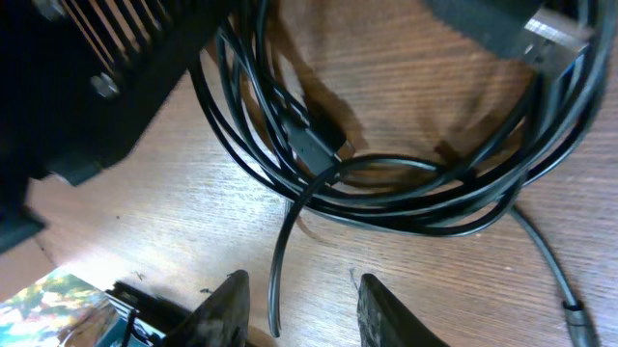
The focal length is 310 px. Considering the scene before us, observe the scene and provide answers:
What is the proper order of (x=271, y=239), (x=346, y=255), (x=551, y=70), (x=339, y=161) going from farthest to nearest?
1. (x=271, y=239)
2. (x=346, y=255)
3. (x=339, y=161)
4. (x=551, y=70)

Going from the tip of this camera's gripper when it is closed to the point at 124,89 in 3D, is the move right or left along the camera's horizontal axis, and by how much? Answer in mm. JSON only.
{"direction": "left", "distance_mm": 54}

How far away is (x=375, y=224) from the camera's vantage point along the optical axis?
134mm

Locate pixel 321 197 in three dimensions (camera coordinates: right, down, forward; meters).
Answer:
(0.007, 0.011, 0.141)

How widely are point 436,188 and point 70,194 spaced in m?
0.429

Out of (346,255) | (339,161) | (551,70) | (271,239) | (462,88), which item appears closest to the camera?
(551,70)

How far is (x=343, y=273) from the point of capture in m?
0.179

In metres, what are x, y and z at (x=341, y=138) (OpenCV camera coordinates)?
(0.015, -0.014, 0.130)

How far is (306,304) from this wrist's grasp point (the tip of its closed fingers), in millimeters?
134

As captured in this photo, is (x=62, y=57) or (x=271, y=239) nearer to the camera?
(x=62, y=57)

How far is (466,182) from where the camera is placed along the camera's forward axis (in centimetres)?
11.1

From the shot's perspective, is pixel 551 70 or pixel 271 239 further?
pixel 271 239

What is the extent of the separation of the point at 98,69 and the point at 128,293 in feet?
1.516

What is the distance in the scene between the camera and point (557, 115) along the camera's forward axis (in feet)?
0.275

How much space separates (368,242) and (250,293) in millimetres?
138

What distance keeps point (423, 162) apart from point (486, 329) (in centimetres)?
9.1

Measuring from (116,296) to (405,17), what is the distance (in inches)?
20.27

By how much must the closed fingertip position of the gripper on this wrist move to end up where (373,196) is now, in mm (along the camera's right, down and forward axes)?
(28, -25, 34)

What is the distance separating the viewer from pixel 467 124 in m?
0.106

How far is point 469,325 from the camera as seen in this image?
0.149 meters

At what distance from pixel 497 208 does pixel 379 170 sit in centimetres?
4.6

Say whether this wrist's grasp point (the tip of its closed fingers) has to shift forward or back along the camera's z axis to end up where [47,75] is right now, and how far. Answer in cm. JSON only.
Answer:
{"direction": "back", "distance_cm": 1.8}

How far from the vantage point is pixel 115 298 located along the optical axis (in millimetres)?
443

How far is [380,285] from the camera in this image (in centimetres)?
8.2

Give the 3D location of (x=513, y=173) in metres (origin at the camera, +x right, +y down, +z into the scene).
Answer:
(0.063, 0.000, 0.094)

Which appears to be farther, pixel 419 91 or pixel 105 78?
pixel 419 91

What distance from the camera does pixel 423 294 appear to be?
155 millimetres
